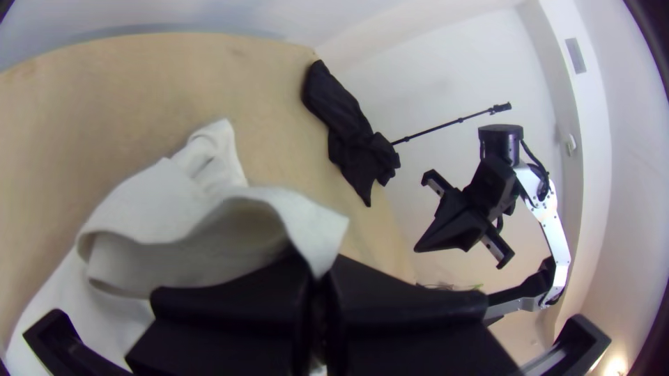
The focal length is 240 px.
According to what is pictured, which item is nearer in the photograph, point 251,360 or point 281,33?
point 251,360

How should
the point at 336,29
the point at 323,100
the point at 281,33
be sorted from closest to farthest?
the point at 323,100
the point at 281,33
the point at 336,29

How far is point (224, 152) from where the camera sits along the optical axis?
0.667ft

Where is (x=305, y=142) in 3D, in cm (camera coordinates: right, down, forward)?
(-2.0, -8.2, 38.5)

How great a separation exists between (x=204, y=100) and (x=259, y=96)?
98 mm

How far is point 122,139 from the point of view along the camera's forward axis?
152mm

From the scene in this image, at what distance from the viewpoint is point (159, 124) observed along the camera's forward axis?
186mm

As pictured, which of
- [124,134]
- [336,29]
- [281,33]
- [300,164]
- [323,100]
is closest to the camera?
[124,134]

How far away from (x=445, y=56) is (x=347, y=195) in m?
1.358

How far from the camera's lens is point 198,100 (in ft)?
0.752

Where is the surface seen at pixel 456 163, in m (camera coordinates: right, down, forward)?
(0.870, -0.181, 1.326)

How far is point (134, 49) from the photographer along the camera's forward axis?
6.42 inches

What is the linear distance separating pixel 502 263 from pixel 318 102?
0.381 meters

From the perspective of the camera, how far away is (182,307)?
0.128 feet

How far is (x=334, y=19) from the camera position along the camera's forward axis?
0.583m

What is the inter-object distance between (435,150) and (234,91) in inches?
55.31

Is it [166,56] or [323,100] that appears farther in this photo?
[323,100]

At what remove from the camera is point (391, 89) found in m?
1.435

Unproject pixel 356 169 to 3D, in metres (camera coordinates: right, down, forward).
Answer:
(0.080, -0.048, 0.491)

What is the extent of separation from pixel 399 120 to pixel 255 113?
1372 millimetres

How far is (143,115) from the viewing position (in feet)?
0.565

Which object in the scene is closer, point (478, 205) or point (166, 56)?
point (166, 56)

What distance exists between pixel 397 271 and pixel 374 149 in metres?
0.318
